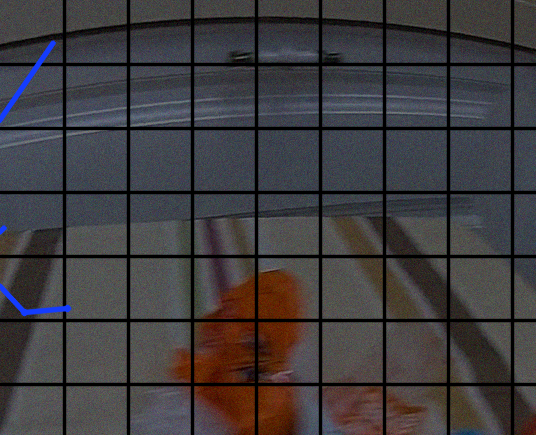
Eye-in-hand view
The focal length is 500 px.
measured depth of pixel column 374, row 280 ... 35.2 centimetres
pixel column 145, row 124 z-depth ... 49.4 centimetres
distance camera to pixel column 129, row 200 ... 52.2 centimetres
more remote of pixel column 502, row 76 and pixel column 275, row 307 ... pixel column 502, row 76
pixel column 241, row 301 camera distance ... 24.2 centimetres
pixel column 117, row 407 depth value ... 23.1 centimetres
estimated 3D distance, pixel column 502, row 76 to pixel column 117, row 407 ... 61.9 centimetres
